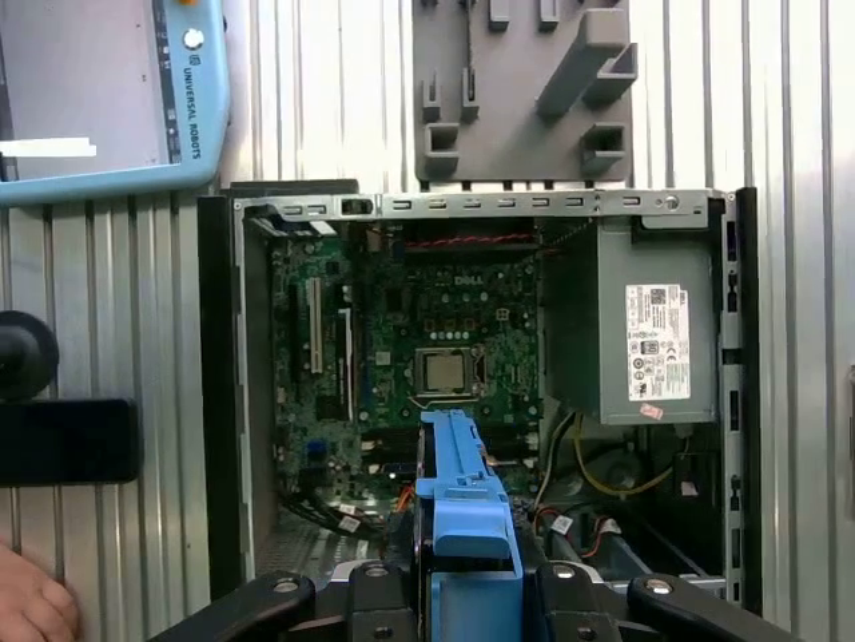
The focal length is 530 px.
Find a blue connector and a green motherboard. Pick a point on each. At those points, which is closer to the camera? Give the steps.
Blue connector: pixel (476, 605), depth ≈ 11.7 cm
Green motherboard: pixel (393, 331), depth ≈ 48.7 cm
Compare the depths: 11.7 < 48.7
Closer: blue connector
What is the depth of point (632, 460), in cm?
50.4
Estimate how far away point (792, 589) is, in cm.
52.3
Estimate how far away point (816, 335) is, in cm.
51.7
